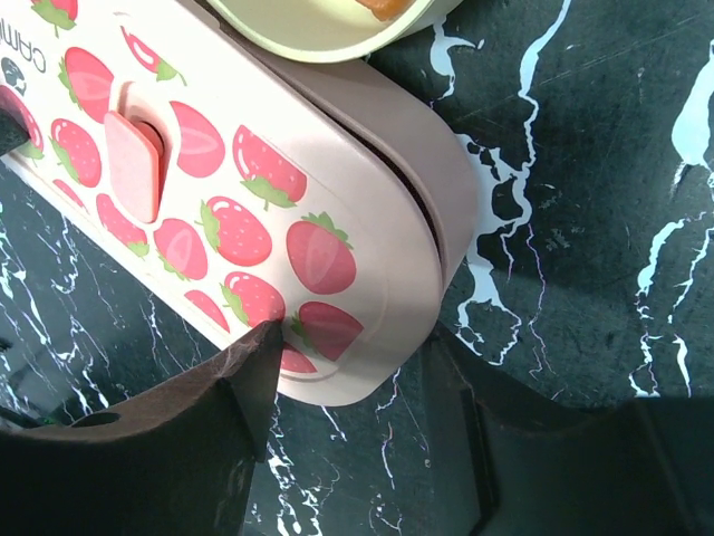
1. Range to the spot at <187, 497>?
71 millimeters
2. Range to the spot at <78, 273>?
304 millimeters
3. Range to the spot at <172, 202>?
146 millimeters
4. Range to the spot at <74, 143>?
155 millimeters
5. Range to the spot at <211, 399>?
85 millimeters
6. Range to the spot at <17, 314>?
381 millimeters
